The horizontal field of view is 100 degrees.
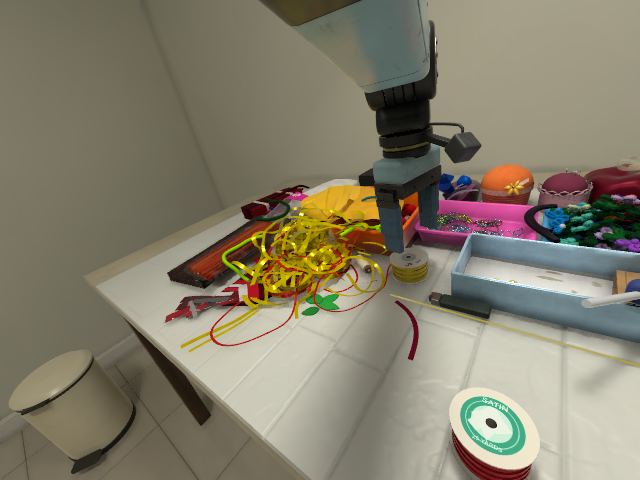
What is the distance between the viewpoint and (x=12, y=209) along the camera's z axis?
1173 millimetres

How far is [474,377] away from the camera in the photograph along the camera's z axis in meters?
0.286

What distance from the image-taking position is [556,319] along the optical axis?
317mm

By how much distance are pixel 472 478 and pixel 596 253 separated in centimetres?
32.9

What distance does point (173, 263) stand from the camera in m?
0.733

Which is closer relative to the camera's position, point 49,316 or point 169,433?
point 169,433

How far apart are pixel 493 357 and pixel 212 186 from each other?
190.2 centimetres

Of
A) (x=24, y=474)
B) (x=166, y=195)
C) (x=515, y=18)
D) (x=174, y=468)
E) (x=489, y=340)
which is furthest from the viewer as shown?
(x=166, y=195)

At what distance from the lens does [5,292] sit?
1186 millimetres

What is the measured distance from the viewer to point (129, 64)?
56.32 inches

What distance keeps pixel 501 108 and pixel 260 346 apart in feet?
2.883

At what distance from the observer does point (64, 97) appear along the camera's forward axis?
1256mm

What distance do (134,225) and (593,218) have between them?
1.862 meters

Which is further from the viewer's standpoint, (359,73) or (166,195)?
(166,195)

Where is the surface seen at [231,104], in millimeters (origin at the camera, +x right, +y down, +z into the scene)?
(-465, -712, 1406)

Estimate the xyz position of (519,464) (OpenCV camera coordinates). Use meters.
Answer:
(0.141, 0.159, 0.189)

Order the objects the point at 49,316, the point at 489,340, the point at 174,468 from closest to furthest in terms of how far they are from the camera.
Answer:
1. the point at 489,340
2. the point at 174,468
3. the point at 49,316

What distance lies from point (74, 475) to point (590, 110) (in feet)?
6.745

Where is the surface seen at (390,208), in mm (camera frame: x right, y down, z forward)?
(96, -43, 364)

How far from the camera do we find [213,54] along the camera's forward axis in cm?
131.7

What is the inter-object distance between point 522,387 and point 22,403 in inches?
56.73

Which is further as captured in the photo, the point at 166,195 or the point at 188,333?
the point at 166,195

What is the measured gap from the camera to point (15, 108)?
3.760 feet
